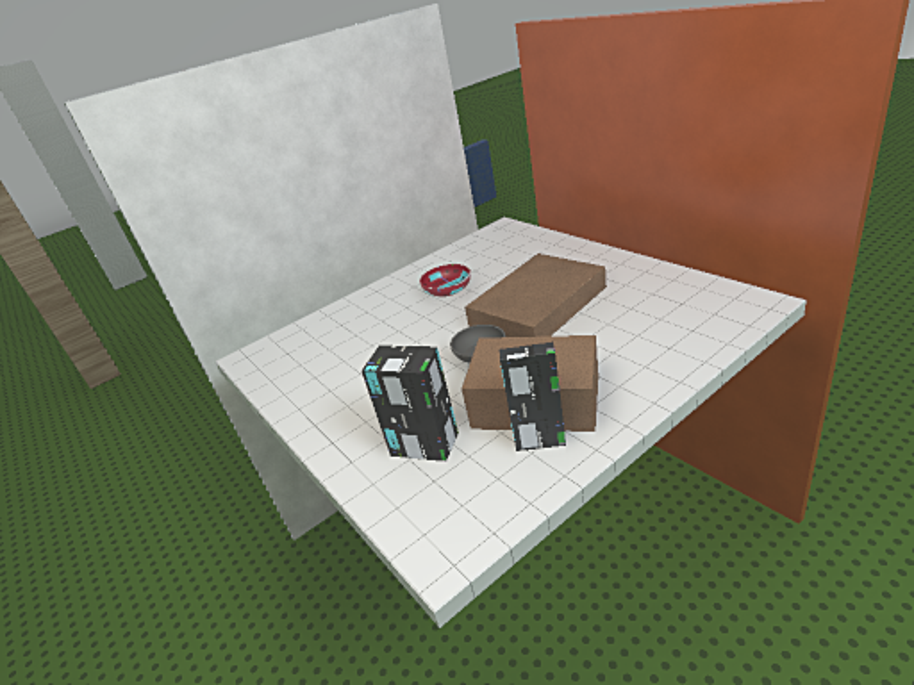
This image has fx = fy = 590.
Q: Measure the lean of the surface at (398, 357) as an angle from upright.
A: approximately 90°
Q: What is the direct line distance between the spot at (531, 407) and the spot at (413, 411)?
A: approximately 0.140 metres
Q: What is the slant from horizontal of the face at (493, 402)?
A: approximately 90°
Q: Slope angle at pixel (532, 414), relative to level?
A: approximately 90°
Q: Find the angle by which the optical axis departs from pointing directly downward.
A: approximately 57°
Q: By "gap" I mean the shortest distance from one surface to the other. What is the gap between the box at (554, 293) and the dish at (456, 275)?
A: approximately 0.083 metres
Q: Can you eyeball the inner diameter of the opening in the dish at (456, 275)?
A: approximately 0.092 metres
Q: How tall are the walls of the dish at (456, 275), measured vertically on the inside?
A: approximately 0.022 metres
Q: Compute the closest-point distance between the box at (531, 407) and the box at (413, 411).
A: approximately 0.078 metres
